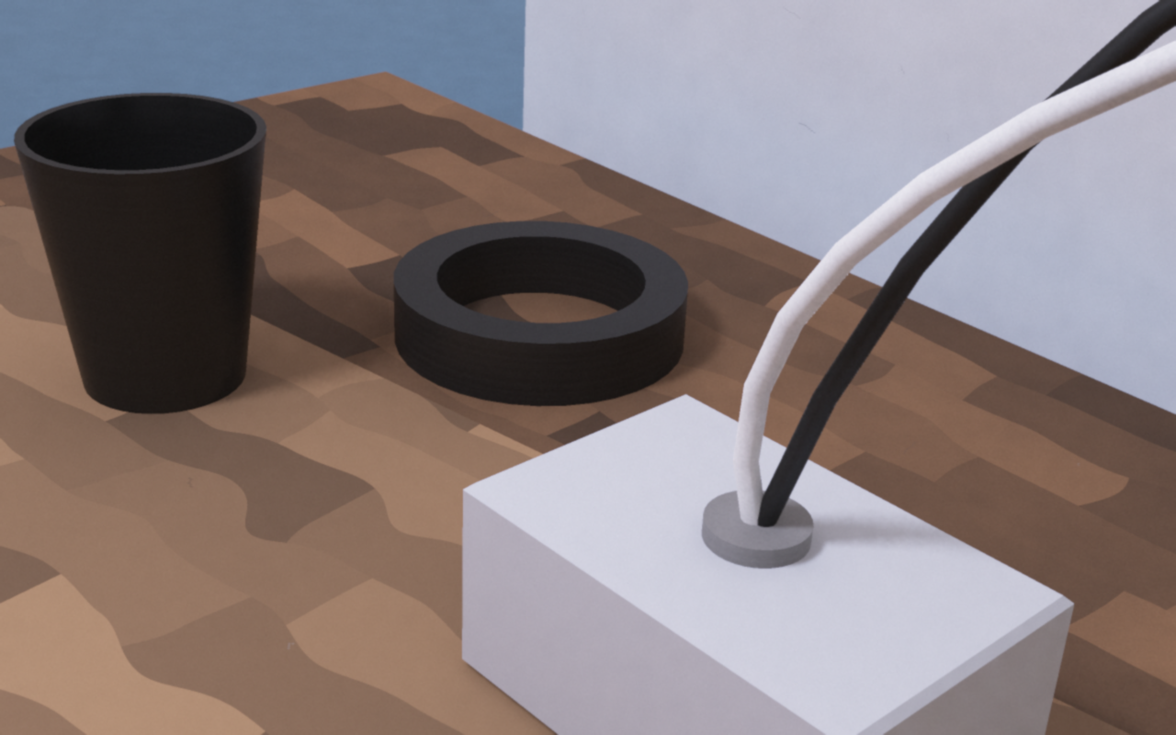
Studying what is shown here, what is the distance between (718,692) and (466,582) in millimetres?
88

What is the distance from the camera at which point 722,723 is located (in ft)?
1.090

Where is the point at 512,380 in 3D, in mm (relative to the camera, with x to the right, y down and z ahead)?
(-26, 5, 531)

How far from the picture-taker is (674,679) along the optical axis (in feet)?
1.117

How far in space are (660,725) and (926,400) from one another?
23.6cm

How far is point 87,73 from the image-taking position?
2774 millimetres

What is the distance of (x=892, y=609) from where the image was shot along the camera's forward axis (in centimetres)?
34.3

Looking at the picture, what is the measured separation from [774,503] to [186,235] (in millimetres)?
220

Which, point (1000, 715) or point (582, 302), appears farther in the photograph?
point (582, 302)

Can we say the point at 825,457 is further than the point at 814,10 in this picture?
No

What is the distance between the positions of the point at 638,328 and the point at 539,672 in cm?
18.1

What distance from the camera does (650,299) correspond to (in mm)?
557

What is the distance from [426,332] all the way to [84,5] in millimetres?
2883

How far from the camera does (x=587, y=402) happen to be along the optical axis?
53.8 centimetres

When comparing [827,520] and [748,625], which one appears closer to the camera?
[748,625]

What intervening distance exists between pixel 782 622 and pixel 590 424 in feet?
0.644

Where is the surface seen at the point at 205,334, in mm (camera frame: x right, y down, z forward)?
(-124, -11, 507)

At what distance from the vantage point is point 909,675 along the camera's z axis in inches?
12.70

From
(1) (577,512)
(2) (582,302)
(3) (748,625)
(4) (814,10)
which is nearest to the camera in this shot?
(3) (748,625)

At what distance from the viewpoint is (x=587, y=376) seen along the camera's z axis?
1.748 ft

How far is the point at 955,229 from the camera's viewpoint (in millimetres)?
309

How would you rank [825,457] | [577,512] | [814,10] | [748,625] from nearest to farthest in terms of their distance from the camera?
[748,625] < [577,512] < [825,457] < [814,10]

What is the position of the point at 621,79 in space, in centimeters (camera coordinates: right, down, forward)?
(1.9, -16.2, 88.1)
